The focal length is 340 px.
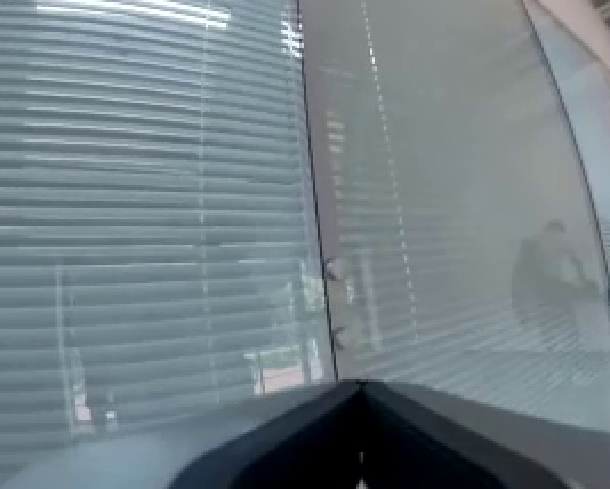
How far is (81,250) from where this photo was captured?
321 millimetres

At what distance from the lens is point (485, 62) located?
0.683m

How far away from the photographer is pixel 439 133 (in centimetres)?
55.7

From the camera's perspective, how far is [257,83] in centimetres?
43.3

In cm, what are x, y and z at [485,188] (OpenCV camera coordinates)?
(33.8, -10.4, 58.4)

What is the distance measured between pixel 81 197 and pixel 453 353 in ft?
1.710

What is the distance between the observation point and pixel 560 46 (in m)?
0.996

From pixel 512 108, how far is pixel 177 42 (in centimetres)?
73.5

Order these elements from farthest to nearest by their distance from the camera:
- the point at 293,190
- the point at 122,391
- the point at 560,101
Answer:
the point at 560,101 > the point at 293,190 > the point at 122,391

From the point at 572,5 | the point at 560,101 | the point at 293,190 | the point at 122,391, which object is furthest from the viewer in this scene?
the point at 572,5

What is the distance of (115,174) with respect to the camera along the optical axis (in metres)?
0.346

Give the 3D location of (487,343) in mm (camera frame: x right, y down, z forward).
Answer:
(299, 171, 514)

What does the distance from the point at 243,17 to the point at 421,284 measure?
469 mm

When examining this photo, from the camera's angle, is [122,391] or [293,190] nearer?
[122,391]

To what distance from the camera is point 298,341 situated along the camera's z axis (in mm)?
396

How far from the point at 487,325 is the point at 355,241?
289 mm

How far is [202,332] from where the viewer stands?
35.7 centimetres

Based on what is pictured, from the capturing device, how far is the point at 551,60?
0.905m

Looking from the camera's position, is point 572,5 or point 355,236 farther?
point 572,5

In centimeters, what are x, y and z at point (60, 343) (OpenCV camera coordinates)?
(-23.3, 9.5, 29.8)

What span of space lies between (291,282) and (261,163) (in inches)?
5.85

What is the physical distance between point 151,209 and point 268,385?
22.6cm

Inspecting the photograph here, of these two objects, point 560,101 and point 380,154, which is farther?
point 560,101
